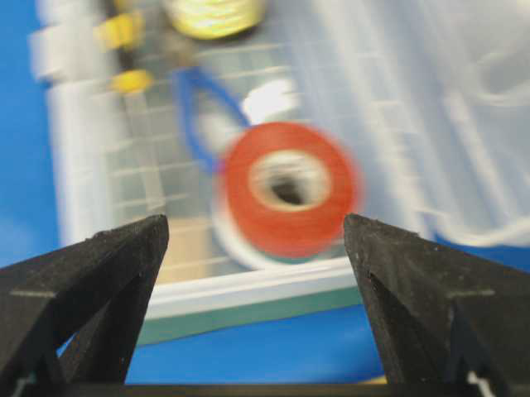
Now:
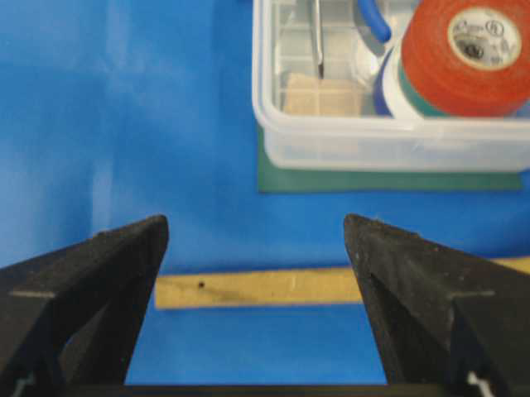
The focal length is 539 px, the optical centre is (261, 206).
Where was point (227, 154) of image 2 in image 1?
hidden
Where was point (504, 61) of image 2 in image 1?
[315, 203]
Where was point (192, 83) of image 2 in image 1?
[37, 249]
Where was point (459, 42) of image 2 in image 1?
[272, 191]
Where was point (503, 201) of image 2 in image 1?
[354, 317]
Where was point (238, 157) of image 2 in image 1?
hidden
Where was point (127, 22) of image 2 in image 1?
out of view
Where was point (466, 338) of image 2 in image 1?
on the gripper
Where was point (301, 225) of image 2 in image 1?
[162, 380]
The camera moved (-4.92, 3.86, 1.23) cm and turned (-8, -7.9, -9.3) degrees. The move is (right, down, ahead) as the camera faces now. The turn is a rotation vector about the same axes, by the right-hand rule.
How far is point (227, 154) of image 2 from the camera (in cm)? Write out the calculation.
Same point in image 1: hidden, so can't triangulate
Depth by eye ≈ 33.3 cm
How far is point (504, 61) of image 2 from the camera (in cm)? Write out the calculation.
Same point in image 1: (315, 203)
Lens distortion: small
With the camera's turn undone = (315, 203) rotated by (8, 7.9, 9.3) degrees = (398, 142)
Disparity in x = 398 - 504 = -106 px
Pixels from centre = 398 - 261 = 137 px
Depth = (focal length * move right - pixels from centre * move ahead) / disparity = (539 * (-4.92) - 137 * 1.23) / (-106) = (-2651.88 - 168.51) / (-106) = -2820.39 / (-106) = 26.6 cm
